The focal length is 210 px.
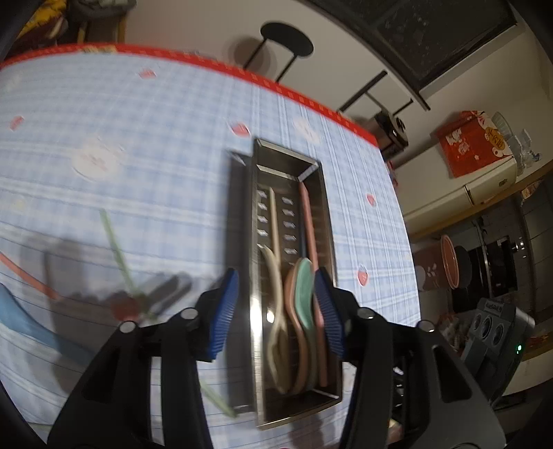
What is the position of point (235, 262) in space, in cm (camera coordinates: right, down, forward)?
(-3.9, 3.9, 20.1)

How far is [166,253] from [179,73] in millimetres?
280

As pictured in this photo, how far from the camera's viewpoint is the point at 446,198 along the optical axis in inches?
47.62

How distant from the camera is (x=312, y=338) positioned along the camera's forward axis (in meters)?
0.185

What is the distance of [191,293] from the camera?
0.169 metres

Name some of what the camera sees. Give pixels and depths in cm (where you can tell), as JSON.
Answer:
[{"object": "mint spoon", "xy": [306, 294], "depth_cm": 20.4}, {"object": "blue-checked tabletop", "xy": [138, 155], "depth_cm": 18.2}, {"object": "beige spoon", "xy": [277, 311], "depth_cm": 18.4}, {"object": "pink spoon", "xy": [303, 352], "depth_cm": 17.8}, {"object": "blue spoon", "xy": [24, 318]}]

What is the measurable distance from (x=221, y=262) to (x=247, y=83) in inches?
12.35

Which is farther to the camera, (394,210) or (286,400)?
(394,210)

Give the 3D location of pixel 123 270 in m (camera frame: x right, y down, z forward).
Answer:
(-0.129, 0.041, 0.142)

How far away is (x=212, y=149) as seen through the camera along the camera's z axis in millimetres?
234

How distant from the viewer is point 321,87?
1084mm

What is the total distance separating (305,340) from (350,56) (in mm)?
1285

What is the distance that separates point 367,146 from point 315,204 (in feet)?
1.071

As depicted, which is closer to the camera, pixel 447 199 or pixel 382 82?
pixel 382 82

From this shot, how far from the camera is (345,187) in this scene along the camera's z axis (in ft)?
1.128

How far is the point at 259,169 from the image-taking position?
10.09 inches

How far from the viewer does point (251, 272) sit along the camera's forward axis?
16.4 cm

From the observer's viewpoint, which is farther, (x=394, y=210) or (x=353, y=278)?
(x=394, y=210)
